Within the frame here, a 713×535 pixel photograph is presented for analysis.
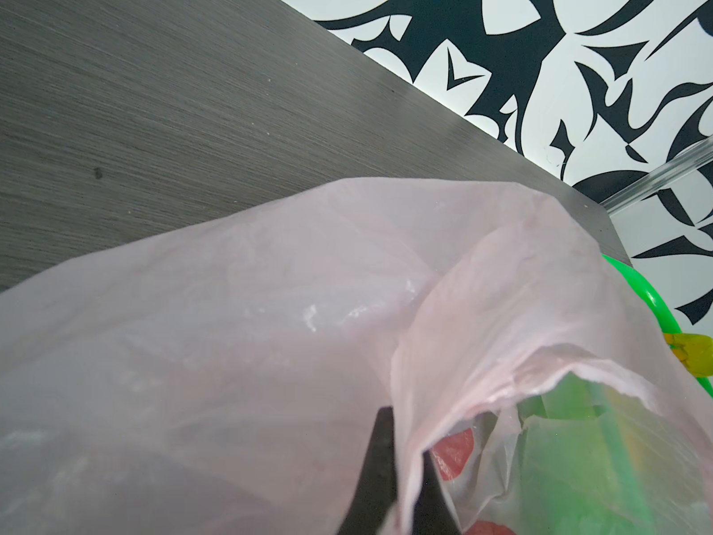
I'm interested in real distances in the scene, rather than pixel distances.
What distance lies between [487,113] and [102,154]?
0.58 m

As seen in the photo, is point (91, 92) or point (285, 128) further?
point (285, 128)

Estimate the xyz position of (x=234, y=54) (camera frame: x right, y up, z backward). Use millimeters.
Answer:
(-124, 208, -322)

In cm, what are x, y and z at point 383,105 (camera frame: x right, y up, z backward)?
(4.0, 21.3, -41.1)

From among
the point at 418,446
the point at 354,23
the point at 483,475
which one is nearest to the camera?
the point at 418,446

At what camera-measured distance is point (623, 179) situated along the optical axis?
68.0 cm

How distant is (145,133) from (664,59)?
2.551 ft

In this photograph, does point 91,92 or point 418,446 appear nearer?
point 418,446

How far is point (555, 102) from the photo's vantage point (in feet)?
1.73

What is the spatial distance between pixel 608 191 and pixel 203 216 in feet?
3.06

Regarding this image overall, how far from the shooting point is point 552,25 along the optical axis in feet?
1.40

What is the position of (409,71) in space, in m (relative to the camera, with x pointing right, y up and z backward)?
(0.094, 0.315, -0.496)

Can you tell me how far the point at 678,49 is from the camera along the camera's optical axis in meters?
0.44

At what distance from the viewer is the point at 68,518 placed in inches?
6.01

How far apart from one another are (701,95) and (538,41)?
38.5 cm

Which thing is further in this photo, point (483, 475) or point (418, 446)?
point (483, 475)

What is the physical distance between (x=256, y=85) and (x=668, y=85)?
73.3 centimetres

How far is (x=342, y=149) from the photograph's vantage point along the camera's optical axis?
1.111 feet

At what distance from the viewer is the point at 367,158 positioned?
0.35m

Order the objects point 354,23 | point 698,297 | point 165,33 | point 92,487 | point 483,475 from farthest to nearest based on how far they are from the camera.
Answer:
point 698,297 > point 354,23 > point 165,33 > point 483,475 > point 92,487

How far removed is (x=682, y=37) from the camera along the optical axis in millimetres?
421

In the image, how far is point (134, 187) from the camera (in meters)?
0.23
